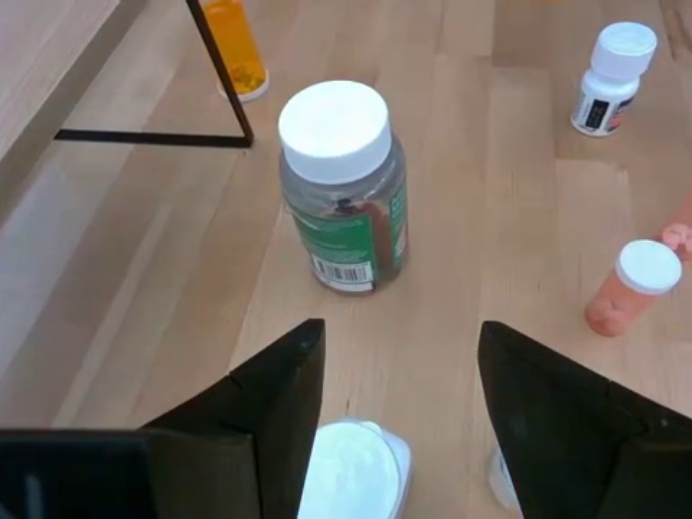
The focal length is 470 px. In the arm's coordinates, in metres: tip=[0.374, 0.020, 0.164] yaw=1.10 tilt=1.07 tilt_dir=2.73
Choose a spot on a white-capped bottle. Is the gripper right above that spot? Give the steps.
White-capped bottle: at (355, 469)
Going straight down, the gripper lands at: (412, 468)
Gap right in the picture: about -0.021 m
Gap up in the picture: about -0.004 m
Picture right, in the arm's axes = (cos(yaw), sin(yaw)) = (cos(1.10), sin(1.10)) = (0.454, 0.891)
Picture up, in the arm's axes = (-sin(yaw), cos(yaw)) = (-0.891, 0.454)
Move = gap right * picture right + gap up * picture up = -0.021 * (0.454, 0.891) + (-0.004) * (-0.891, 0.454) = (-0.006, -0.021) m
New position = tip + move = (0.374, 0.020) + (-0.006, -0.021) = (0.368, -0.001) m
Length of the move = sqrt((-0.006)^2 + (-0.021)^2) = 0.022 m
Lined up (within 0.02 m)? 0.022 >= 0.02, so no
